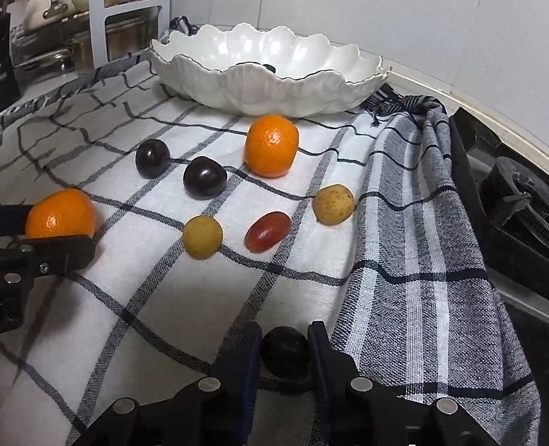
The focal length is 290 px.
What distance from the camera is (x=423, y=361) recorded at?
110 mm

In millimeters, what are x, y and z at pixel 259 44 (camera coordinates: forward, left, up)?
(389, 26, 284)

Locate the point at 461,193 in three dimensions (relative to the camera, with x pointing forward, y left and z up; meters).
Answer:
(0.161, -0.124, 0.023)

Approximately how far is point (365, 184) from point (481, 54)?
1.177ft

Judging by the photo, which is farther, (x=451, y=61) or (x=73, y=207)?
(x=451, y=61)

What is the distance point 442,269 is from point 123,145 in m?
0.267

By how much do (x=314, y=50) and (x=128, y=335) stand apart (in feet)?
1.446

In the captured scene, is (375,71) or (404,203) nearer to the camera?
(404,203)

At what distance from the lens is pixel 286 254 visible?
6.39 inches

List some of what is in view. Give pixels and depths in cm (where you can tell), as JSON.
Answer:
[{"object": "dark plum", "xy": [285, 351], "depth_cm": 10.8}, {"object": "gas hob", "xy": [531, 212]}]

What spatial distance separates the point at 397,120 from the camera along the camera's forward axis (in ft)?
0.955

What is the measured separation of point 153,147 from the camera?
19.1 centimetres

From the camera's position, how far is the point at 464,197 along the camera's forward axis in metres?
0.156

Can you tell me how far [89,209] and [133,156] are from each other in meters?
0.092

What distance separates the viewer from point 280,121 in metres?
0.192

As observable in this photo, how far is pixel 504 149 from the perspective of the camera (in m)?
0.234

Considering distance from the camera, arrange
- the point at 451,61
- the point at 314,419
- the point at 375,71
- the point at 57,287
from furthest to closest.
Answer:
the point at 451,61 > the point at 375,71 > the point at 57,287 > the point at 314,419

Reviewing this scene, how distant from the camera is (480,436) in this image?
40 mm
